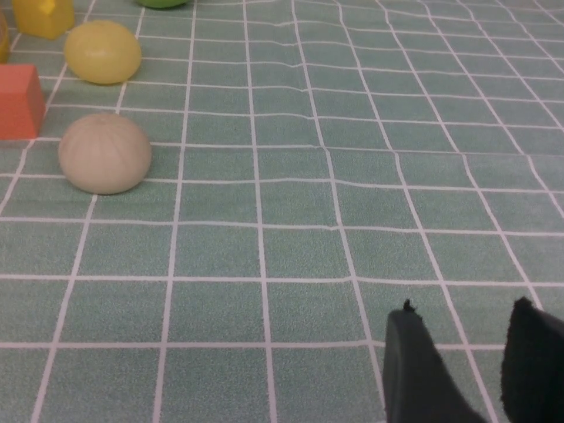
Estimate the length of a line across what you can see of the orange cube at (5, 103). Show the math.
Actual size ≈ 4.8 cm
Opposite edges: (5, 64), (5, 139)
Size in pixels = 139 - 64 = 75 px
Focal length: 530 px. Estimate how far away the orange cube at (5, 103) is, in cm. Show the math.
Distance from the camera = focal length * actual size / size in pixels = 530 * 4.8 / 75 = 33.9 cm
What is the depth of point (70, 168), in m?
0.303
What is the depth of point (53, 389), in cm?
22.5
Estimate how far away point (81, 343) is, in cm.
24.2
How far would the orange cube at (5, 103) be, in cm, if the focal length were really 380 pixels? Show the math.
Distance from the camera = focal length * actual size / size in pixels = 380 * 4.8 / 75 = 24.3 cm
